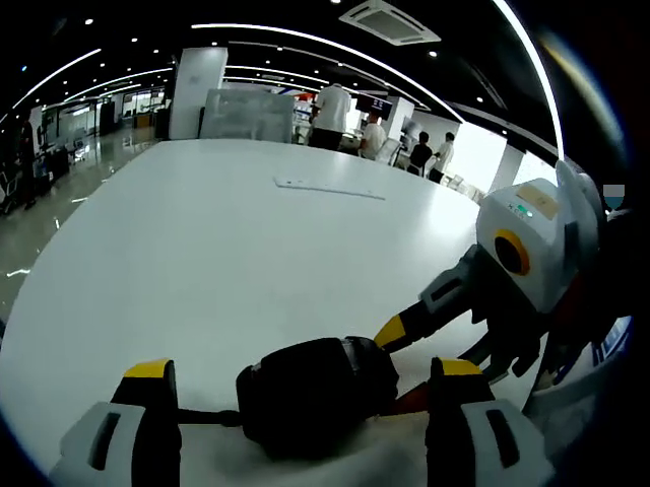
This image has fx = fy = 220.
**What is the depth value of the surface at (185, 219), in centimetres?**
about 26.0cm

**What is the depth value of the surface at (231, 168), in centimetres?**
about 44.0cm

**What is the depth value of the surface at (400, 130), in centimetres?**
about 488.1cm

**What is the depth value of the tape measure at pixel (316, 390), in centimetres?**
about 6.4cm

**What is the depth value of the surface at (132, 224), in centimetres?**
about 22.4cm

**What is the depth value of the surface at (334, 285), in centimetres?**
about 23.2cm

